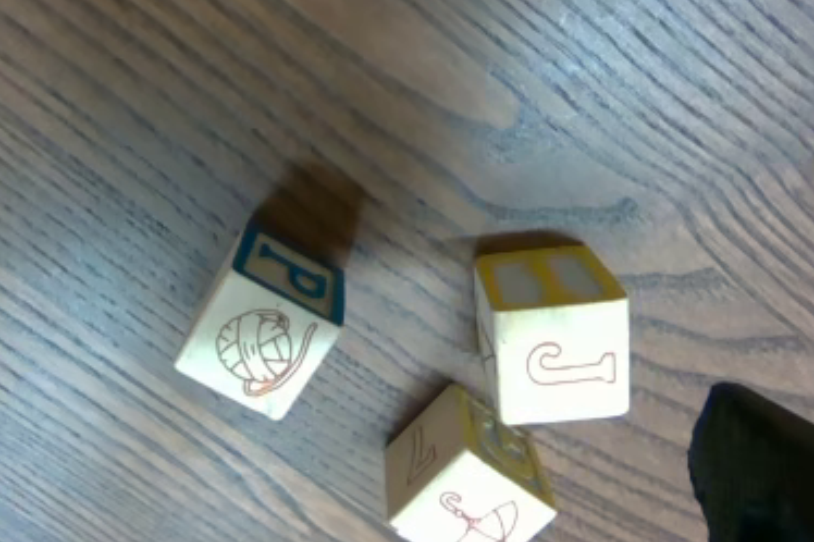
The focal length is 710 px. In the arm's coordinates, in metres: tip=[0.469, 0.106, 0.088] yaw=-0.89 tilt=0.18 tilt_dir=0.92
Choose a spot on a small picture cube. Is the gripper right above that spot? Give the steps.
Small picture cube: pixel (270, 316)
Going straight down, the gripper lands at: (325, 203)
Offset right in the picture: about -0.011 m
Offset up in the picture: about -0.017 m
Picture right, in the arm's axes = (cos(yaw), sin(yaw)) = (cos(-0.89), sin(-0.89)) = (0.629, -0.777)
Picture up, in the arm's axes = (-sin(yaw), cos(yaw)) = (0.777, 0.629)
Move = offset right * picture right + offset up * picture up = -0.011 * (0.629, -0.777) + (-0.017) * (0.777, 0.629) = (-0.020, -0.002) m
Target = tip + move = (0.469, 0.106) + (-0.020, -0.002) = (0.449, 0.104) m
Distance to move = sqrt((-0.020)^2 + (-0.002)^2) = 0.02010 m
Lined up (within 0.02 m)? 0.02010 >= 0.02, so no
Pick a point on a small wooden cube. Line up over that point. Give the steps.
Small wooden cube: pixel (469, 490)
Going straight down, the gripper lands at: (325, 203)
Offset right in the picture: about 0.037 m
Offset up in the picture: about -0.064 m
Picture right, in the arm's axes = (cos(yaw), sin(yaw)) = (cos(-0.89), sin(-0.89)) = (0.629, -0.777)
Picture up, in the arm's axes = (-sin(yaw), cos(yaw)) = (0.777, 0.629)
Move = offset right * picture right + offset up * picture up = 0.037 * (0.629, -0.777) + (-0.064) * (0.777, 0.629) = (-0.026, -0.069) m
Target = tip + move = (0.469, 0.106) + (-0.026, -0.069) = (0.443, 0.037) m
Distance to move = sqrt((-0.026)^2 + (-0.069)^2) = 0.074 m
Lined up already (within 0.02 m)? 0.074 >= 0.02, so no
